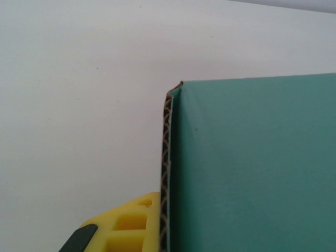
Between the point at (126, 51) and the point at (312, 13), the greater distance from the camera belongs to the point at (312, 13).
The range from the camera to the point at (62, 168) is 0.218 meters.
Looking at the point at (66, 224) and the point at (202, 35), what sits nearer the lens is the point at (66, 224).
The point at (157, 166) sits 0.235 meters from the camera.
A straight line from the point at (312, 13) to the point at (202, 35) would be 0.266 meters long.
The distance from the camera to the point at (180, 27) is 0.340 meters.
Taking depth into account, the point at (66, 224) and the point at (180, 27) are 0.320 meters apart.
